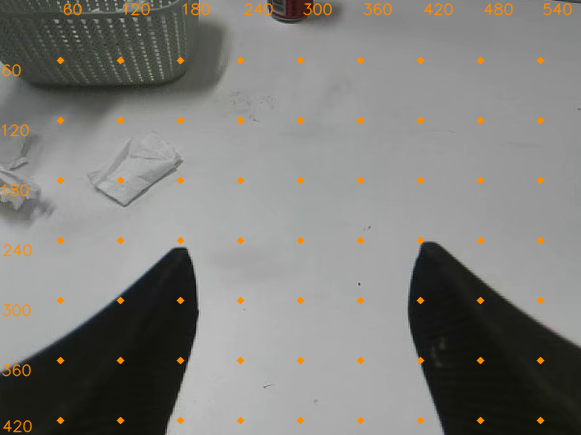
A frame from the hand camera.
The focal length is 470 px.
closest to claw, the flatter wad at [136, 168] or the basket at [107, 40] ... flatter wad
